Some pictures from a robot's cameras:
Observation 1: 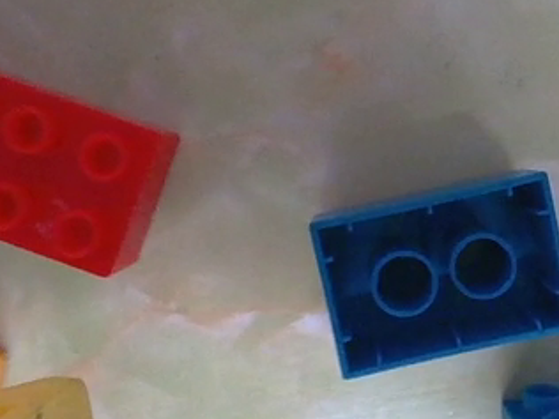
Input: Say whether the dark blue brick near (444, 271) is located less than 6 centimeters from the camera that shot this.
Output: no
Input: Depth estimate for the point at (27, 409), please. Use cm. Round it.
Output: The point at (27, 409) sits about 8 centimeters away.
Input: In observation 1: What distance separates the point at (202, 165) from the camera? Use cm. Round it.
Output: I'd estimate 16 centimeters.
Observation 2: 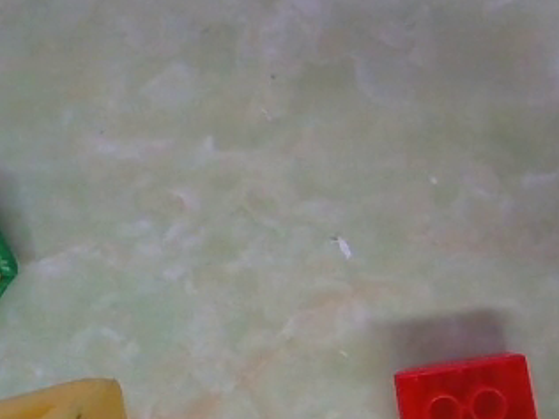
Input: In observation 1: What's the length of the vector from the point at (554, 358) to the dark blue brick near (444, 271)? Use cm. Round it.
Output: About 4 centimeters.
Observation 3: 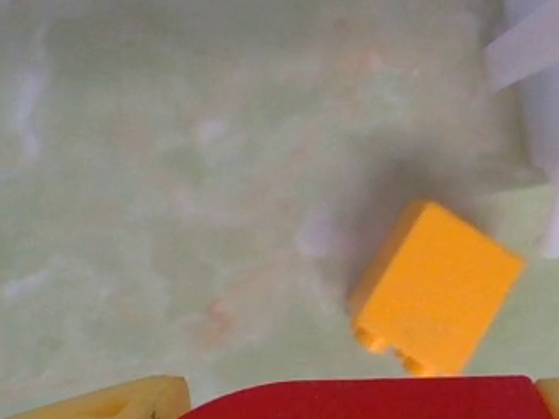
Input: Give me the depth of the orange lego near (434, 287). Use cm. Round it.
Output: The orange lego near (434, 287) sits about 18 centimeters away.
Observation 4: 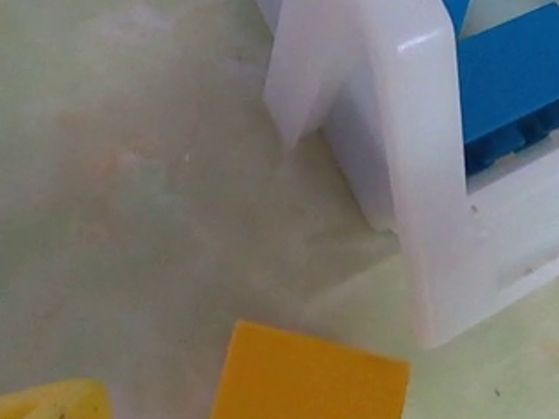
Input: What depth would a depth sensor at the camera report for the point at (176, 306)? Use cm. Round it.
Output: The camera is 15 centimeters from the point at (176, 306).
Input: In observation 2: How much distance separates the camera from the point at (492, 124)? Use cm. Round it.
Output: Around 28 centimeters.
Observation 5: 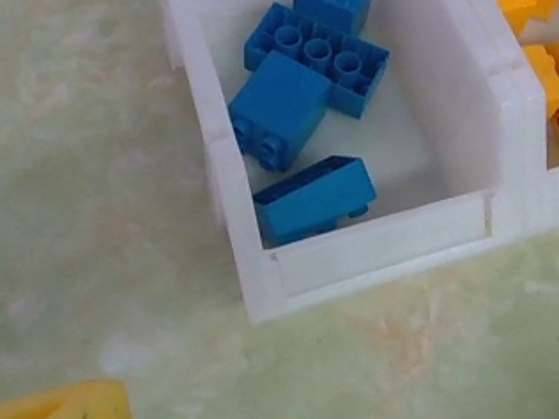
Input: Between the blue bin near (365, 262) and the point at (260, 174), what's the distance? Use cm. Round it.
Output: roughly 7 centimeters
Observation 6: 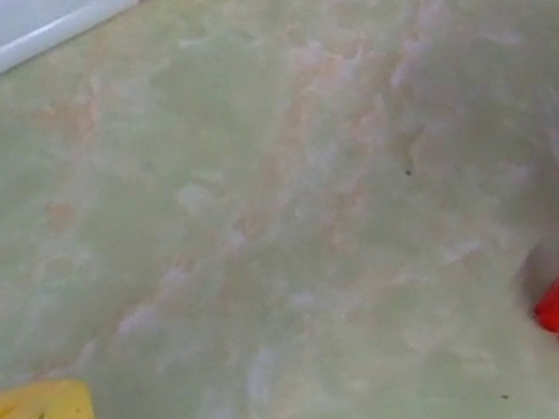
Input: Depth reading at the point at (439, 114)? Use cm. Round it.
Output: Its depth is about 35 centimeters.
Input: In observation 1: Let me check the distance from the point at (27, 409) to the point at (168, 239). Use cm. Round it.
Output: It comes to 8 centimeters.
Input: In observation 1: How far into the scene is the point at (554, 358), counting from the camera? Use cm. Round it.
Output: It's roughly 16 centimeters from the lens.
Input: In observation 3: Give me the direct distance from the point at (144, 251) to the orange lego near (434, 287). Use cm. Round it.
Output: Roughly 9 centimeters in a straight line.
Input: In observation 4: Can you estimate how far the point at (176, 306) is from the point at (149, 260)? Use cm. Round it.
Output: It's about 1 centimeter.
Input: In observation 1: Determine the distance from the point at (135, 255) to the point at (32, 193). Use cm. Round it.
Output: Close to 3 centimeters.
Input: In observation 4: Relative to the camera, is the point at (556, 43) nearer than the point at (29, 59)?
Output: yes
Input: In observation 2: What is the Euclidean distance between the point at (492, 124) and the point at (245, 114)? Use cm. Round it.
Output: About 10 centimeters.
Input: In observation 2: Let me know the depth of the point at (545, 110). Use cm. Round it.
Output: About 28 centimeters.
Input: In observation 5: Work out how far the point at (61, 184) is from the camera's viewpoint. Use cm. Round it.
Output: The depth is 33 centimeters.
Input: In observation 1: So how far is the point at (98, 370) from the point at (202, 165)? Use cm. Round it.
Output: Estimated: 5 centimeters.
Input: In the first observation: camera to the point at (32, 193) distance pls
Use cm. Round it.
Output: 14 centimeters, roughly.
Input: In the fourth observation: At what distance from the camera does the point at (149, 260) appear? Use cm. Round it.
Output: 15 centimeters from the camera.
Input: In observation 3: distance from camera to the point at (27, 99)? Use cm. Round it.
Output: Roughly 22 centimeters.
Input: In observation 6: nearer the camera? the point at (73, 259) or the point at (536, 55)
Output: The point at (73, 259) is closer.
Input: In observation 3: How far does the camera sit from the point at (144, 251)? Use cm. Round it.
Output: It's roughly 22 centimeters from the lens.
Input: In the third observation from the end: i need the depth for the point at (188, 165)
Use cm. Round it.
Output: Estimated at 16 centimeters.
